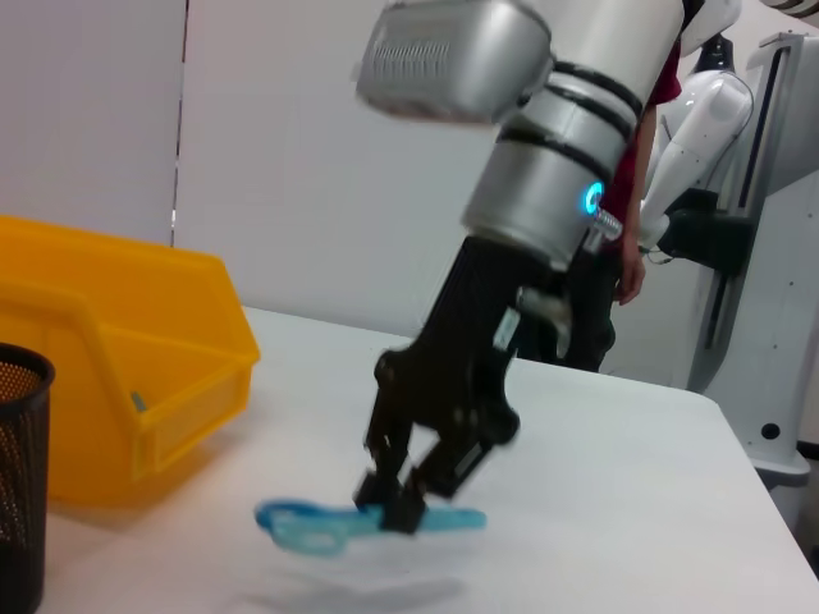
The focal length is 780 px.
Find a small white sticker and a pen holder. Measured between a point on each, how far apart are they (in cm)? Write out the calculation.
Small white sticker: pixel (504, 333), depth: about 36.0 cm
Pen holder: pixel (27, 374), depth: about 34.1 cm
Offset across the image: about 21.0 cm
Depth offset = 36.0 - 34.1 = 1.9 cm
Straight-line distance = sqrt(offset across the image^2 + depth offset^2) = sqrt(21.0^2 + 1.9^2) = 21.1 cm
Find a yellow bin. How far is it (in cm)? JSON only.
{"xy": [141, 326], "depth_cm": 52.2}
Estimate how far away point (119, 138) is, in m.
0.76
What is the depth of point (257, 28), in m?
0.82
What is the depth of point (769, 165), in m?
1.88
